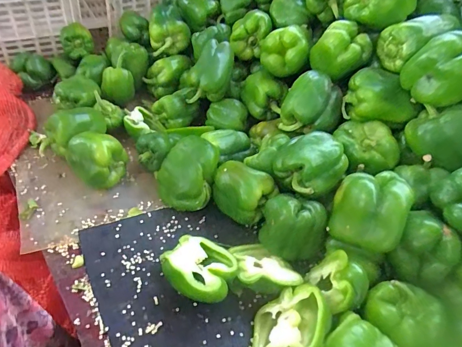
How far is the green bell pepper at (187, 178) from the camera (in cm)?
62.4
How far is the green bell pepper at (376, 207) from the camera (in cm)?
48.5
